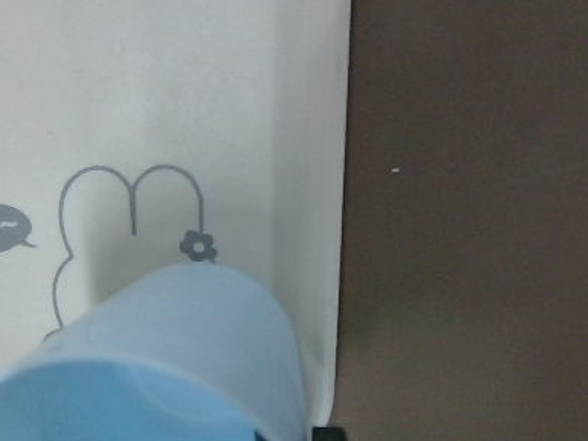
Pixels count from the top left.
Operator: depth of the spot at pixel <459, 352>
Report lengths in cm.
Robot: 21.9 cm
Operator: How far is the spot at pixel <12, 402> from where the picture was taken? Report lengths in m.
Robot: 0.158 m
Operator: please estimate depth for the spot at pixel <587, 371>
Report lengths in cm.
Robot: 22.2 cm
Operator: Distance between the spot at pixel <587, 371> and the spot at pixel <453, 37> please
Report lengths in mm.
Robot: 111 mm
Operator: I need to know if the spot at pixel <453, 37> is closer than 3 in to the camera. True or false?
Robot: False
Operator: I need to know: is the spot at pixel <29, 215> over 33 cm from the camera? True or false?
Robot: False
